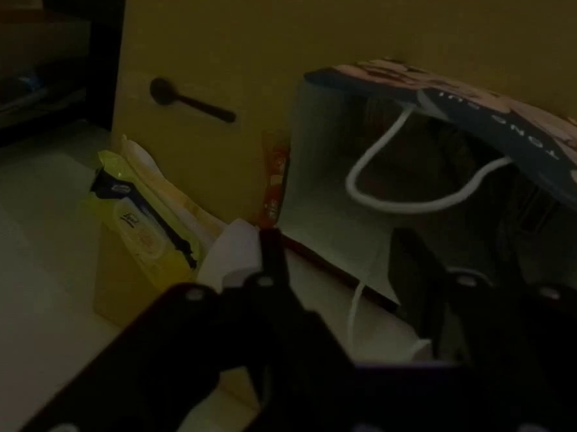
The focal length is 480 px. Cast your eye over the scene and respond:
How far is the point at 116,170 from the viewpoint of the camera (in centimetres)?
68.5

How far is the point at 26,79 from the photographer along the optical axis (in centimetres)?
121.7

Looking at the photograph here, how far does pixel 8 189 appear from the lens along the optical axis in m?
1.120

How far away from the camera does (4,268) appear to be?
0.904 m

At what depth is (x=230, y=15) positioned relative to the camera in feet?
1.894

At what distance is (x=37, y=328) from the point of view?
2.667 ft

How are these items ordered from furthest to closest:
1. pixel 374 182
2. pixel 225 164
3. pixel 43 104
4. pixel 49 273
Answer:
pixel 43 104 → pixel 49 273 → pixel 225 164 → pixel 374 182

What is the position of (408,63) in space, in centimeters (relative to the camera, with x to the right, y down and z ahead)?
(12.9, -16.6, 52.4)

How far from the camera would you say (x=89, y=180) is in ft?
4.119

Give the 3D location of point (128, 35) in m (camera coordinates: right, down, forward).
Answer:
(-0.220, -0.249, 0.639)

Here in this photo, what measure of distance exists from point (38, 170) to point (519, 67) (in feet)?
3.796

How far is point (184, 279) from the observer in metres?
0.703

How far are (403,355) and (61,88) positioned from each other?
3.860 feet

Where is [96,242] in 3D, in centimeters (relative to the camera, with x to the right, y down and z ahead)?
(-43.4, 6.1, 104.3)

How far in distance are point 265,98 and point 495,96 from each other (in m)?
0.259

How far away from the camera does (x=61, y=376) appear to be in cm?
74.9

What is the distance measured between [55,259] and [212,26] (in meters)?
0.637

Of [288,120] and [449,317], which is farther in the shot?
[288,120]

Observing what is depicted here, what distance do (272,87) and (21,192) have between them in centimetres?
83.5

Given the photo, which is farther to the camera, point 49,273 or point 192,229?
point 49,273

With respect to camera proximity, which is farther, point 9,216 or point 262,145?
point 9,216

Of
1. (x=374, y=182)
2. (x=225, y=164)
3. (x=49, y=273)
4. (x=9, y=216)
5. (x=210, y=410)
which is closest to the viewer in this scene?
(x=374, y=182)

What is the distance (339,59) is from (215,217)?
0.914 feet
